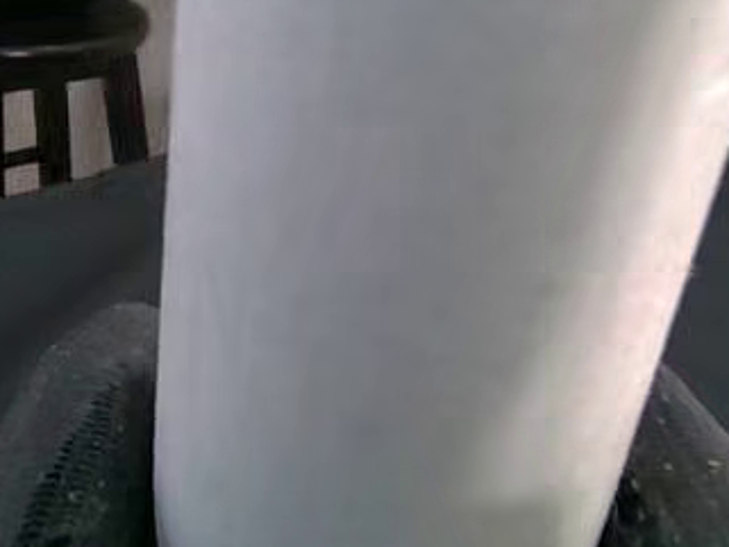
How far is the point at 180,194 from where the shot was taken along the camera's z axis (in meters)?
0.057

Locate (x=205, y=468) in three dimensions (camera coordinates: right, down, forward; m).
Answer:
(-0.010, 0.013, 0.060)

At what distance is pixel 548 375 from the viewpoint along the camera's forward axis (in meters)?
0.056

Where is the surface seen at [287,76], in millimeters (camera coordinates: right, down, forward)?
(-4, -11, 52)

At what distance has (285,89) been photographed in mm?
52

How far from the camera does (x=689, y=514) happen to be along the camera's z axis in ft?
0.218

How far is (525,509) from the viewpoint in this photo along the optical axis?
59 millimetres

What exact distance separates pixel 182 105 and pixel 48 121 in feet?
2.663

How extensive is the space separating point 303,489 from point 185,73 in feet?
0.088

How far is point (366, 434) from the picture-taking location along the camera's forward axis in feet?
0.181

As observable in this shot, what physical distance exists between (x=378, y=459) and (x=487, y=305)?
0.037 feet

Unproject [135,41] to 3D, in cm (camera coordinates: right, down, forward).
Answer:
(-17.8, -17.9, 68.9)

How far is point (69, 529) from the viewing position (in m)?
0.061

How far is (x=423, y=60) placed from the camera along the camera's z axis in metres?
0.050

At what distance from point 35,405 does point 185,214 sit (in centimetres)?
2.3

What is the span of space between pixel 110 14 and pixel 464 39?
2.325 ft

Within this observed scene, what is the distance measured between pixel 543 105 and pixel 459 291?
11 millimetres

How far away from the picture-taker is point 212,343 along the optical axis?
57mm
